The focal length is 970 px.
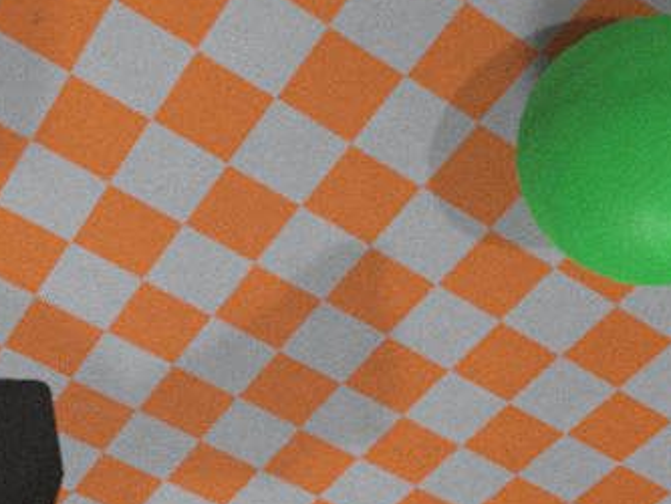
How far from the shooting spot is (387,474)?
0.216 meters

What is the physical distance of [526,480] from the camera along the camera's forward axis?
217mm

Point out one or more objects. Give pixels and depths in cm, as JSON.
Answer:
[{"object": "ball", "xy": [659, 150], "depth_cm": 12.8}]

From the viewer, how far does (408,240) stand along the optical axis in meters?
0.180

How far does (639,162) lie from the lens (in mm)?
129

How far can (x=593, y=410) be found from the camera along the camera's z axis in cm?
20.5

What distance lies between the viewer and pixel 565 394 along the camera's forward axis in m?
0.202

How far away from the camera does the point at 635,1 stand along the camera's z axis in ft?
0.507

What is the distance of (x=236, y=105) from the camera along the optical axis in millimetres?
164
